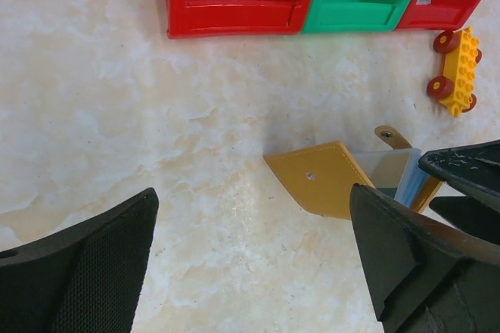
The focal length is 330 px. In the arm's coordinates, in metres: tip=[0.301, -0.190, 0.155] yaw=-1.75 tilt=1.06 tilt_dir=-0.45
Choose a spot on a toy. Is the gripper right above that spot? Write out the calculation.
Toy: pixel (450, 87)
Going straight down, the gripper lands at: (186, 194)
Gap right in the picture ≈ 0.307 m
Gap up in the picture ≈ 0.130 m
Picture right, in the arm's axes = (cos(yaw), sin(yaw)) = (cos(-1.75), sin(-1.75)) = (-0.178, -0.984)
Picture up, in the arm's axes = (-sin(yaw), cos(yaw)) = (0.984, -0.178)
Move = gap right · picture right + gap up · picture up = 0.307 · (-0.178, -0.984) + 0.130 · (0.984, -0.178) = (0.073, -0.325) m
New position = tip + move = (0.301, -0.190) + (0.073, -0.325) = (0.374, -0.515) m
Length of the move = √(0.073² + (-0.325)²) = 0.333 m
Lined up (within 0.02 m)? 0.333 ≥ 0.02, so no
